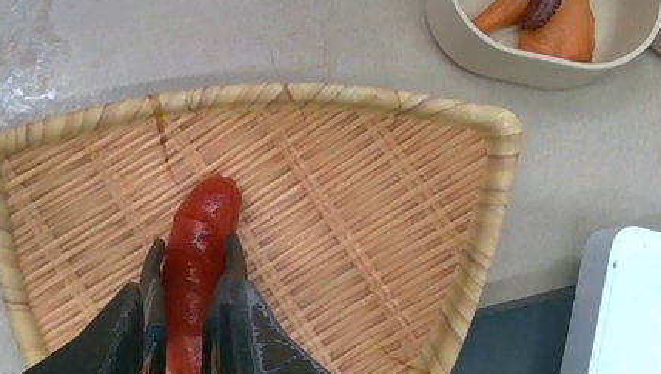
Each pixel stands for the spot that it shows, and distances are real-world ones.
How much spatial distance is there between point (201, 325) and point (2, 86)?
0.232 m

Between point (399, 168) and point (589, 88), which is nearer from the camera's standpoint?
point (399, 168)

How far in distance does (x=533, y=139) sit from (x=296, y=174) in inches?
4.95

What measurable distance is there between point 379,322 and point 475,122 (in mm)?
97

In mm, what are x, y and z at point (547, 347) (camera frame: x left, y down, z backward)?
(-96, 72, -316)

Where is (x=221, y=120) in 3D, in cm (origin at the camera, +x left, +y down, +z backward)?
(5.0, -3.0, -29.6)

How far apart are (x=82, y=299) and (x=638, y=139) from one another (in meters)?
0.285

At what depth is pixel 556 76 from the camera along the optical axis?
32.6 cm

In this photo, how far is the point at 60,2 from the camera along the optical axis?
31.8cm

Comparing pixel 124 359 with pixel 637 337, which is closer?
pixel 124 359

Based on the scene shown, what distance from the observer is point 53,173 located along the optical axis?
0.276m

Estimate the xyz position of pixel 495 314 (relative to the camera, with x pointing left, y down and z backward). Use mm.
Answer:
(-73, 58, -315)

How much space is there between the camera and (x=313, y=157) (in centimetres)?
30.5

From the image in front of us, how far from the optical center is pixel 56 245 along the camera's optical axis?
28.0 cm

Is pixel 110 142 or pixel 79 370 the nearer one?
pixel 79 370

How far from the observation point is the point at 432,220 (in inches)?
11.77

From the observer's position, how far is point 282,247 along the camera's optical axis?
1.021 feet

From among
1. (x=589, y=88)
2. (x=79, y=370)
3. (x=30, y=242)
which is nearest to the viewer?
(x=79, y=370)

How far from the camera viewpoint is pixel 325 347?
306 millimetres

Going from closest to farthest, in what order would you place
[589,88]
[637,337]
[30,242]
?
[30,242], [637,337], [589,88]

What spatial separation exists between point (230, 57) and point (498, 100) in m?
0.137

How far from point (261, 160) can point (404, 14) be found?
11.2 cm

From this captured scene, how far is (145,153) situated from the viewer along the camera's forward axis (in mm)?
293
